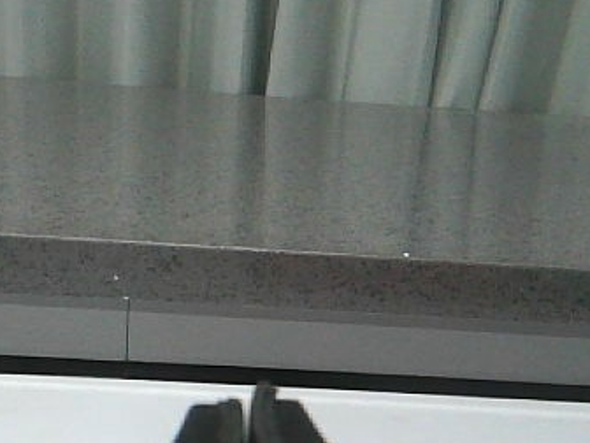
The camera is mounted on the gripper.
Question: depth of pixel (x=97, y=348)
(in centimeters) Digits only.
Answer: 56.9

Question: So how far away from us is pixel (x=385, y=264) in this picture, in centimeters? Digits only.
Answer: 55.3

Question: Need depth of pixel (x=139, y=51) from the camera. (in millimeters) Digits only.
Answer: 1048

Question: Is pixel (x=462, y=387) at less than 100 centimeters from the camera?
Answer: Yes.

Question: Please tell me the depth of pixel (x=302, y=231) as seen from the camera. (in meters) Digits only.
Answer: 0.588

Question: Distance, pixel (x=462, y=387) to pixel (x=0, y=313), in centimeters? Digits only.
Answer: 31.7

